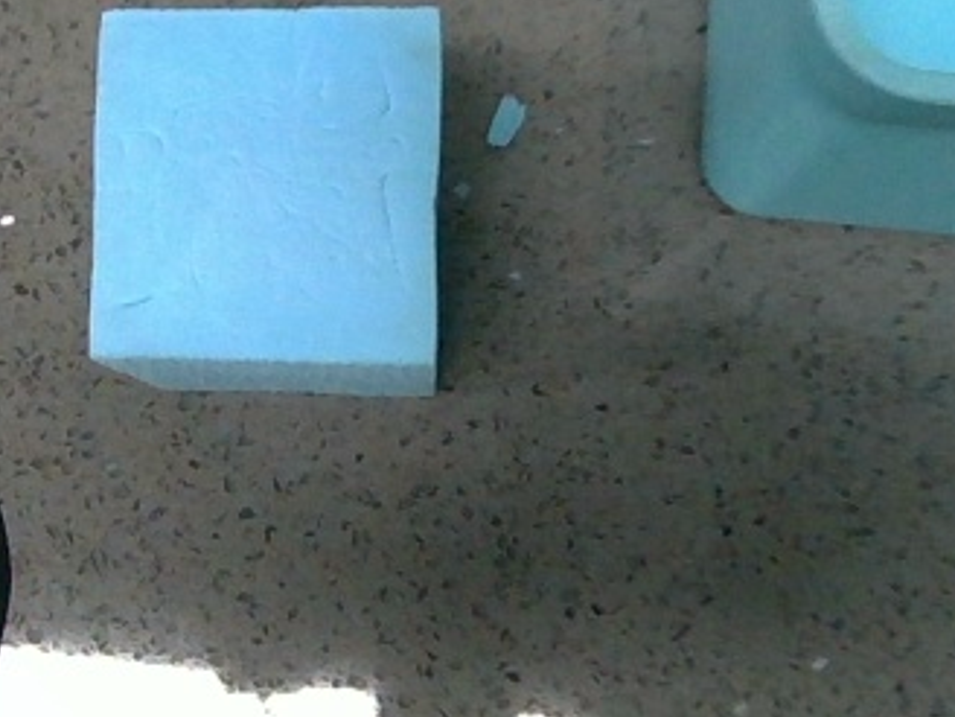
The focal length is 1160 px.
Question: to reach the blue block at (269, 138) do the jaws go right? (Y/N)
Answer: N.

Question: Would a 0.2 meters advance of the TCP along its approach vector fall short of the blue block at (269, 138)? (Y/N)
Answer: N.

